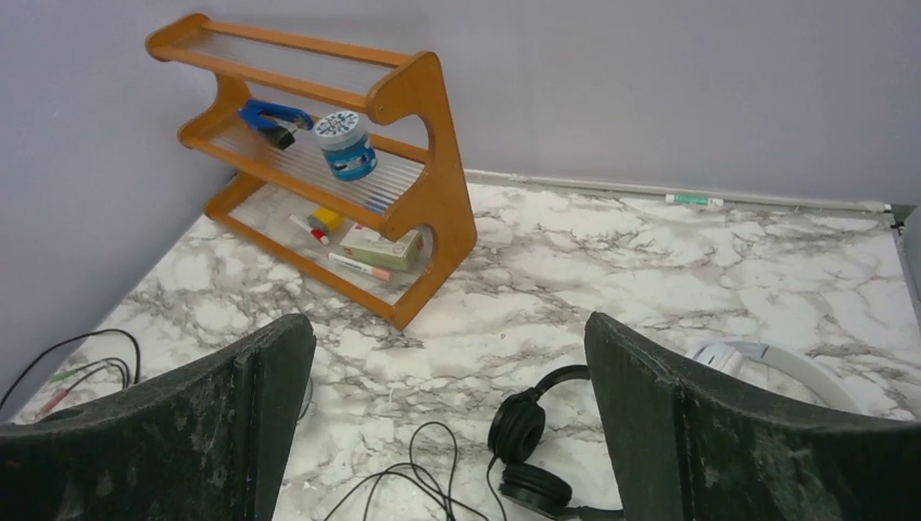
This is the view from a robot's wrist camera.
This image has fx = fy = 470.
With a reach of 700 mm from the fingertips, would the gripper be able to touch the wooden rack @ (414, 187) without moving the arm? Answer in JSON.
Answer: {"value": true}
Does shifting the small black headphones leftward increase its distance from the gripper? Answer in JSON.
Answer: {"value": false}
